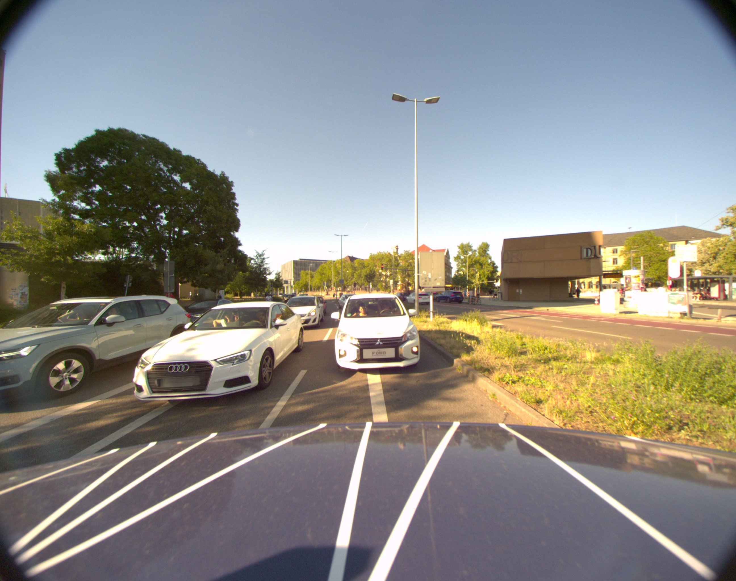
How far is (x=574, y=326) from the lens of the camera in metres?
11.2

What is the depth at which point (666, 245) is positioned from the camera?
3104 inches

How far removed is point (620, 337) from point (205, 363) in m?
11.8

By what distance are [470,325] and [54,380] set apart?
1104cm

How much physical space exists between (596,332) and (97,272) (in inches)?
795

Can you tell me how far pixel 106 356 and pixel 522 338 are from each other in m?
10.1

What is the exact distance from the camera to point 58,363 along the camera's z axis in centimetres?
433

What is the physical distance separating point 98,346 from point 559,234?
3581cm

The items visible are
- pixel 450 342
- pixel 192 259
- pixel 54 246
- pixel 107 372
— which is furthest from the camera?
pixel 192 259

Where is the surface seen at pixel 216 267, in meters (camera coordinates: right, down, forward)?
(-12.20, -2.07, 20.60)

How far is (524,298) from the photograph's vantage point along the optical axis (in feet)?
108

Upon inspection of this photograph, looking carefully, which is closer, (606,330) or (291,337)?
(291,337)

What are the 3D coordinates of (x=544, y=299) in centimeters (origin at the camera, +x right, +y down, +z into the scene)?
(2170, 77, 3197)

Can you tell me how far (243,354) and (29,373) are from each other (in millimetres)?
3053

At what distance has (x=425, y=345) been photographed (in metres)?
7.33

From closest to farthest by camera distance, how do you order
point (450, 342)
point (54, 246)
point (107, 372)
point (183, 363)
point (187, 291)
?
point (183, 363) → point (107, 372) → point (450, 342) → point (54, 246) → point (187, 291)

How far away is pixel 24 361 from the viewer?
3752mm

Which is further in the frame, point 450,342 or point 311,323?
point 311,323

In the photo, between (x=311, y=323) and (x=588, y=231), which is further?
(x=588, y=231)

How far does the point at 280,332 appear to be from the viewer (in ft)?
16.3

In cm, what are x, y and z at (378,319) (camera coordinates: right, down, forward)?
(23, 64, 642)

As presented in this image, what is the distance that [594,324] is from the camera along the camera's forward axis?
11731 millimetres

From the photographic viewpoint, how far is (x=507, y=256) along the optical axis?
30.6 meters
